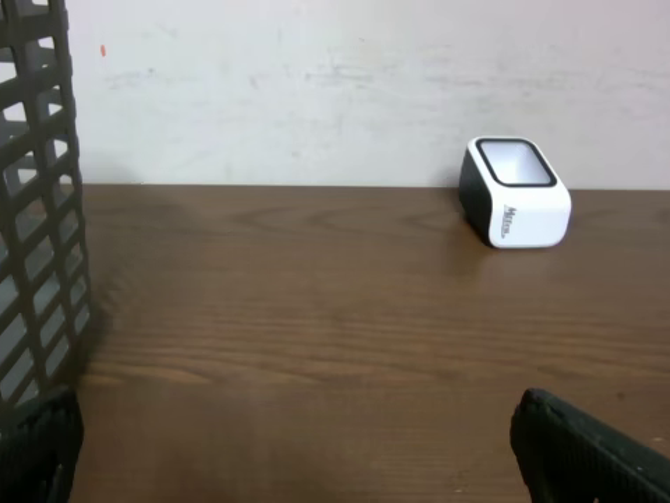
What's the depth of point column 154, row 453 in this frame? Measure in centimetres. ~26.0 centimetres.
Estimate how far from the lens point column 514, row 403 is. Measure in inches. ~12.6 inches.
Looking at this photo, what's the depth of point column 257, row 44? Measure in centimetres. ~50.7 centimetres.
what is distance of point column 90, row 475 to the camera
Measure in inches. ~9.6 inches.
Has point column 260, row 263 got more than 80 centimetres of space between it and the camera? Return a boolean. False
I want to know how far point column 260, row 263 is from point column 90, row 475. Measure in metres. ~0.239 metres.
